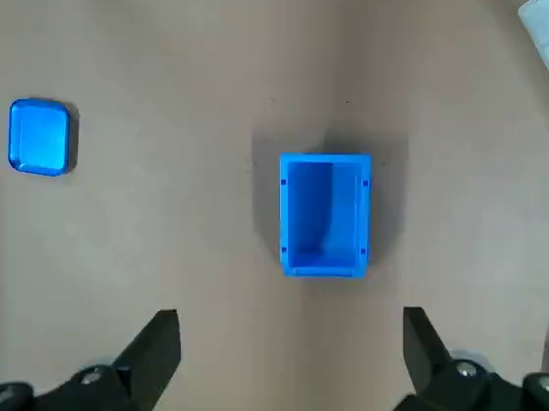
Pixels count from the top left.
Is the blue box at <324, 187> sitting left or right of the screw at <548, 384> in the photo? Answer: left
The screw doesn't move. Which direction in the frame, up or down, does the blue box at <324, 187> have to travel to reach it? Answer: down
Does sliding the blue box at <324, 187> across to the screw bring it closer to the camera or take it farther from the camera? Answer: closer
